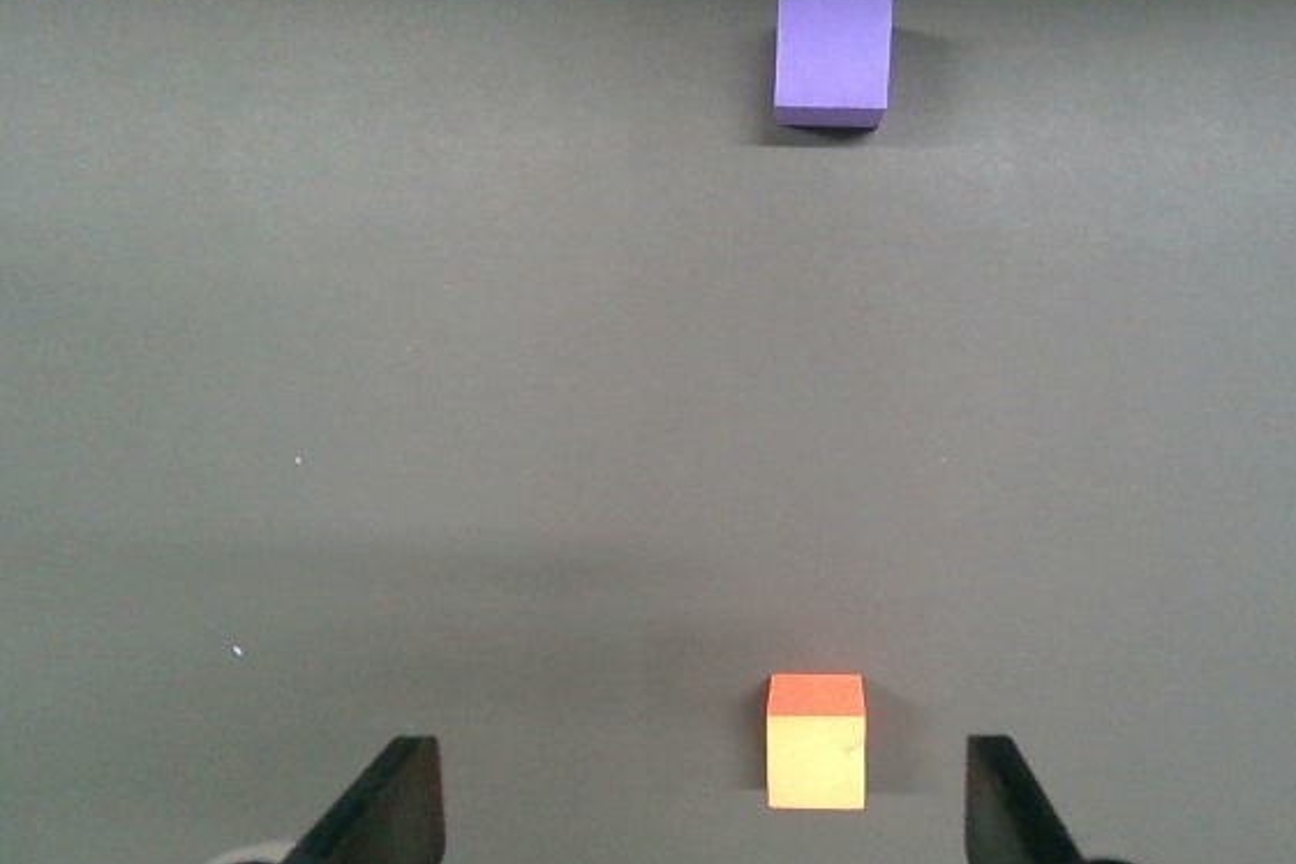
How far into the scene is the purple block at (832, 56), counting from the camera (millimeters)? 477
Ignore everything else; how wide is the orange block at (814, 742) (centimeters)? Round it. 6
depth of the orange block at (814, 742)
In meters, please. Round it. 0.55
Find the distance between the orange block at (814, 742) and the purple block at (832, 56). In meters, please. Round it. 0.40
